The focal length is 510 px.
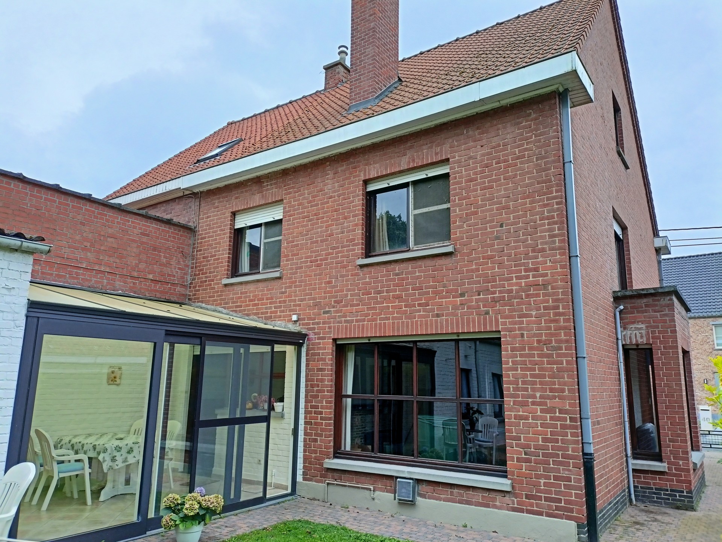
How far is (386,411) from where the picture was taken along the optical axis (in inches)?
296

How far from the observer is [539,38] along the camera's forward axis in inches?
313

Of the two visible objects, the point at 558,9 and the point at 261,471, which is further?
the point at 558,9

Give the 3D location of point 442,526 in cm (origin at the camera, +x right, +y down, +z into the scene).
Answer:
(103, 323, 642)

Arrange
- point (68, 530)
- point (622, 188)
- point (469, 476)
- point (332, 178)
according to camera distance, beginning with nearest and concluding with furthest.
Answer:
1. point (68, 530)
2. point (469, 476)
3. point (332, 178)
4. point (622, 188)

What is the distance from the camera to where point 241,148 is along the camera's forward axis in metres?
11.1

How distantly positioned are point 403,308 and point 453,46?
20.9 feet

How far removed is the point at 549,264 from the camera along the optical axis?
20.7 feet

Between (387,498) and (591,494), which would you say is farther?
(387,498)

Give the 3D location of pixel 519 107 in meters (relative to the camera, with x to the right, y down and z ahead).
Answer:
(2.15, -2.22, 6.88)

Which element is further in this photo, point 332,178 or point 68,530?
point 332,178

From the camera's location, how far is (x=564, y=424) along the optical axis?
5.91m

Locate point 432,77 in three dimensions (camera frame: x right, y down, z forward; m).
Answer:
(1.25, -3.38, 8.88)

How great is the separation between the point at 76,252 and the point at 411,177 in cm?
567

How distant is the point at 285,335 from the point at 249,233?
110 inches

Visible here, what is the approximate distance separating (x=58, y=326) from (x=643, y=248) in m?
12.4

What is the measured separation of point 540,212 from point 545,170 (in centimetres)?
55

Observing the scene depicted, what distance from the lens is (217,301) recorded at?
972 centimetres

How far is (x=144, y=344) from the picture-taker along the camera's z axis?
20.9ft

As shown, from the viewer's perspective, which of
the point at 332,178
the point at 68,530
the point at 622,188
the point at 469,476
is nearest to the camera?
the point at 68,530

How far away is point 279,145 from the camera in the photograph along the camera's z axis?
29.7ft

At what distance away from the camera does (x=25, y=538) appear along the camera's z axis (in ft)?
16.8

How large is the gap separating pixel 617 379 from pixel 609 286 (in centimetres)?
150
